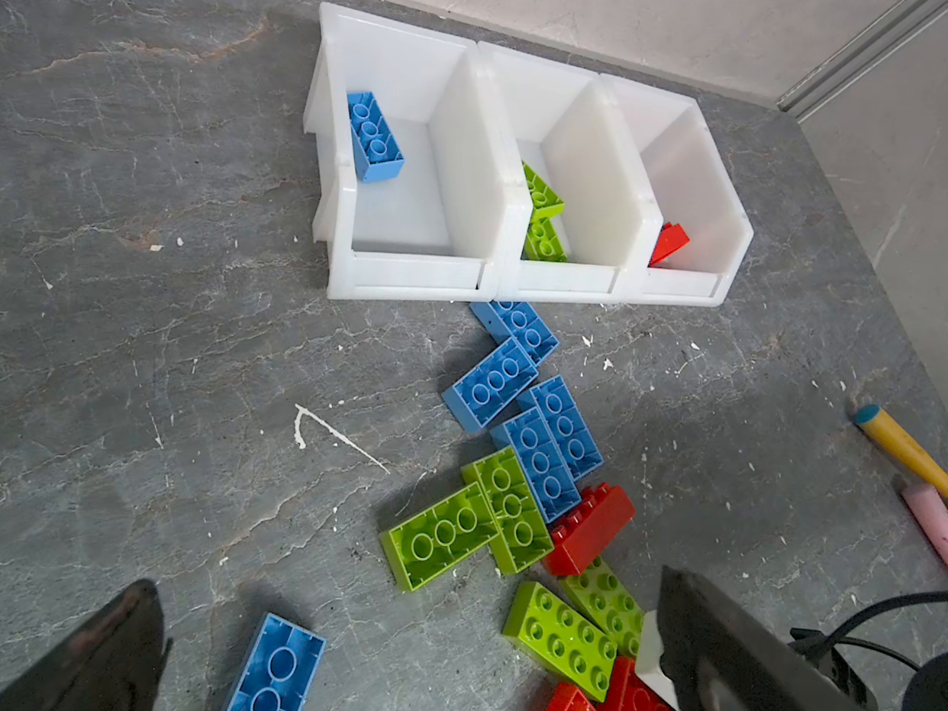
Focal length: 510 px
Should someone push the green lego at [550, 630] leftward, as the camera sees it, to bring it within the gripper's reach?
yes
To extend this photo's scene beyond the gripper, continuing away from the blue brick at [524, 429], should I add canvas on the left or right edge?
left
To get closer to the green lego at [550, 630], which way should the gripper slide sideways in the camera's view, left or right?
right
